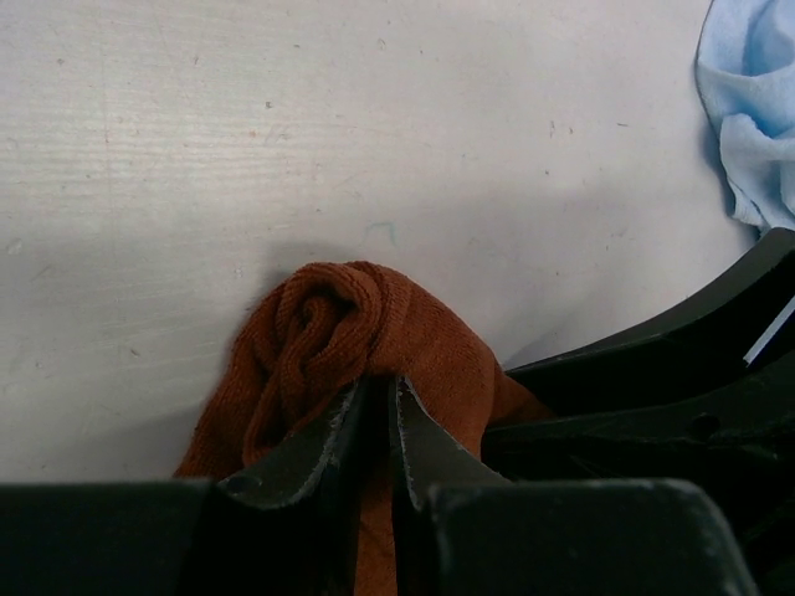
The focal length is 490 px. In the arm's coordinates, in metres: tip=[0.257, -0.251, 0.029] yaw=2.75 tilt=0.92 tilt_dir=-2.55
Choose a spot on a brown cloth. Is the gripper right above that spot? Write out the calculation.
Brown cloth: pixel (338, 323)
Going straight down, the gripper lands at: (378, 381)
Offset right in the picture ≈ -0.015 m
Offset up in the picture ≈ 0.020 m
Picture right, in the arm's axes = (cos(yaw), sin(yaw)) = (cos(2.75), sin(2.75)) = (-0.924, 0.382)
Picture up, in the arm's axes = (-sin(yaw), cos(yaw)) = (-0.382, -0.924)
Move = offset right × picture right + offset up × picture up = -0.015 × (-0.924, 0.382) + 0.020 × (-0.382, -0.924) = (0.006, -0.024) m
Target = tip + move = (0.257, -0.251) + (0.006, -0.024) = (0.263, -0.275) m
Distance to move = √(0.006² + (-0.024)²) = 0.025 m
Lined up (within 0.02 m)? 0.025 ≥ 0.02, so no
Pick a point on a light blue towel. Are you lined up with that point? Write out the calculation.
Light blue towel: pixel (747, 49)
Going straight down, the gripper lands at: (378, 381)
Offset right in the picture ≈ 0.302 m
Offset up in the picture ≈ 0.173 m
Picture right, in the arm's axes = (cos(yaw), sin(yaw)) = (cos(2.75), sin(2.75)) = (-0.924, 0.382)
Picture up, in the arm's axes = (-sin(yaw), cos(yaw)) = (-0.382, -0.924)
Move = offset right × picture right + offset up × picture up = 0.302 × (-0.924, 0.382) + 0.173 × (-0.382, -0.924) = (-0.345, -0.044) m
Target = tip + move = (0.257, -0.251) + (-0.345, -0.044) = (-0.088, -0.295) m
Distance to move = √((-0.345)² + (-0.044)²) = 0.348 m
Lined up (within 0.02 m)? 0.348 ≥ 0.02, so no
